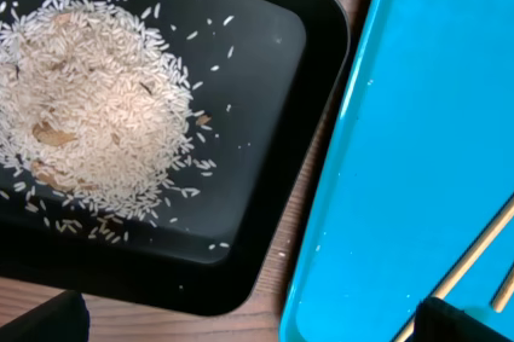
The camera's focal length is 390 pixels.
If the gripper has to reach the teal tray at (500, 35), which way should it move vertically in the image, up or down?
up

If you had to move the teal tray at (500, 35) by hand to line it up with the gripper, which sideways direction in the image would you move it?
left

